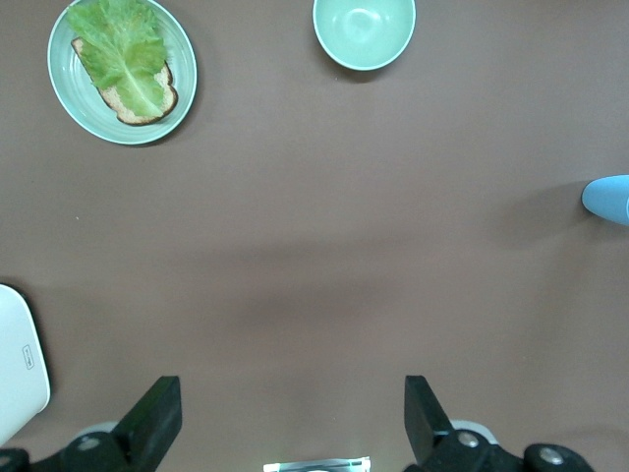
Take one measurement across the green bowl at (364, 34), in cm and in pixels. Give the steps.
True size ~ 12.6 cm
Edges: (316, 35), (411, 35)
Size in the image = 411 - 316 = 95 px
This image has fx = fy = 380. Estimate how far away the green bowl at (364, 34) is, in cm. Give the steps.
Depth = focal length * true size / size in the image = 380 * 12.6 / 95 = 50.4 cm
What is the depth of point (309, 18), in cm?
53.9
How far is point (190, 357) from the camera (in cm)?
64.2
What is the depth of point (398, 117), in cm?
57.3
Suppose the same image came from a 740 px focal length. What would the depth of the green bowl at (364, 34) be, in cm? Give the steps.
Depth = focal length * true size / size in the image = 740 * 12.6 / 95 = 98.1 cm
